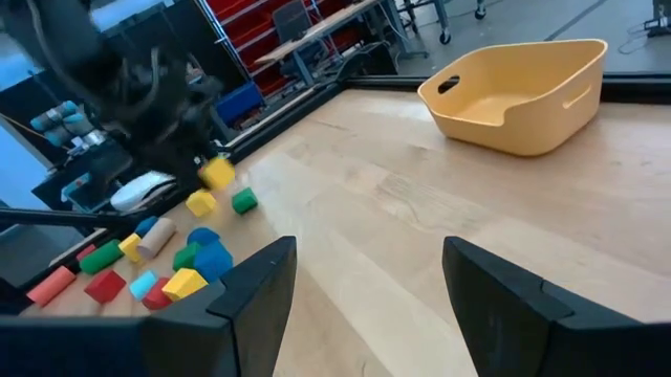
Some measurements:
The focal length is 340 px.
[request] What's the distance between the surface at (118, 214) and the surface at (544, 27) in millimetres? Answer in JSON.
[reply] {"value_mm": 3038}
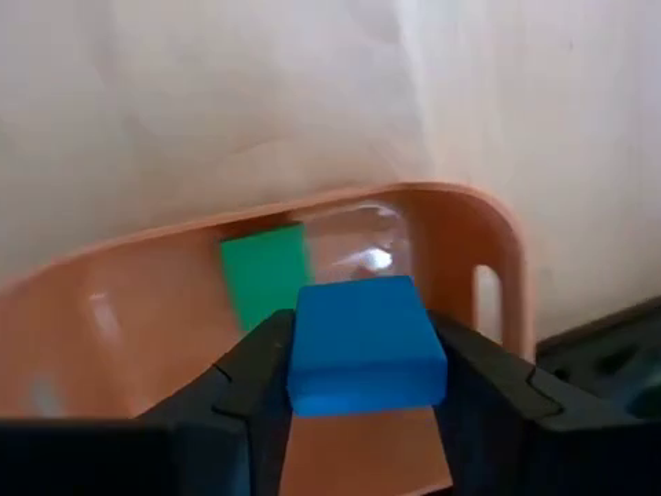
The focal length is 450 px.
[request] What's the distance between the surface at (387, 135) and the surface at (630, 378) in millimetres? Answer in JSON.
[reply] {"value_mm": 158}
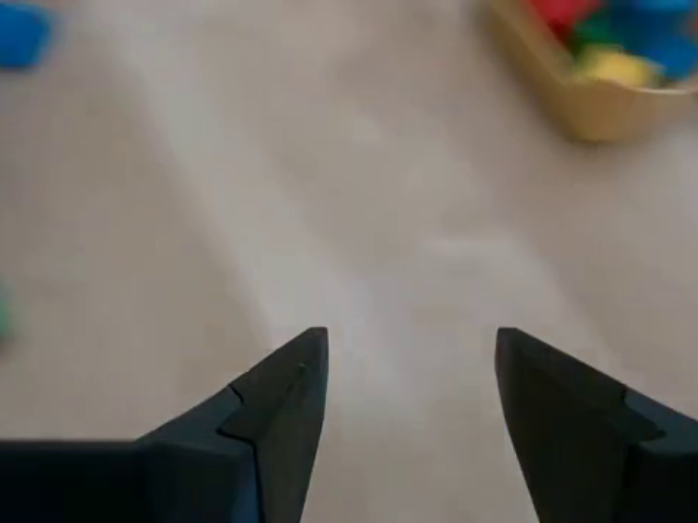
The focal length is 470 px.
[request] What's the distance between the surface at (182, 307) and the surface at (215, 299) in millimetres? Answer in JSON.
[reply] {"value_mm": 16}
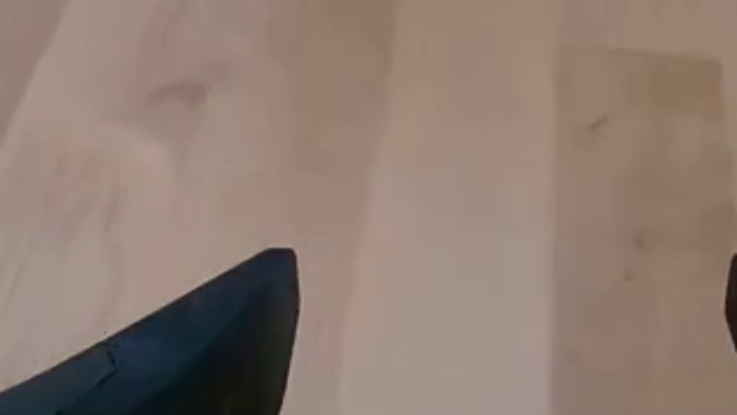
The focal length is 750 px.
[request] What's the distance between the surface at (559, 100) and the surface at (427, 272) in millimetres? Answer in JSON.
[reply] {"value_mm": 63}
